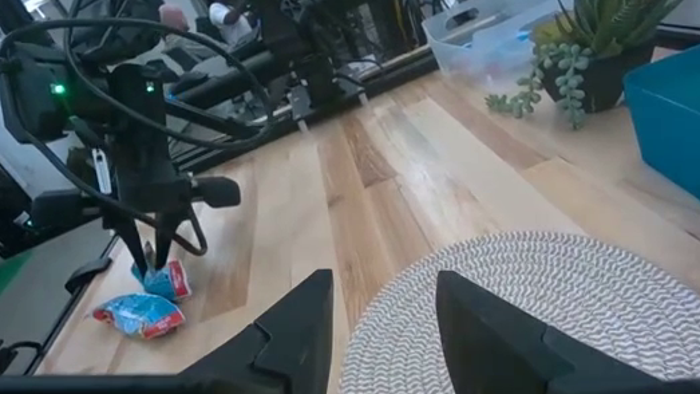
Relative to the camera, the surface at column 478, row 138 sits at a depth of 46.2 cm.
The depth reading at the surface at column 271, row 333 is 7.0 cm.
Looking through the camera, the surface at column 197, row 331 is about 36.3 cm away.
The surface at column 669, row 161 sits 29.4 cm from the camera.
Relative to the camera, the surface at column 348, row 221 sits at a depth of 42.2 cm.
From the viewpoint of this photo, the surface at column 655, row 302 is 22.2 cm away.
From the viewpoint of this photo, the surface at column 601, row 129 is 38.9 cm away.
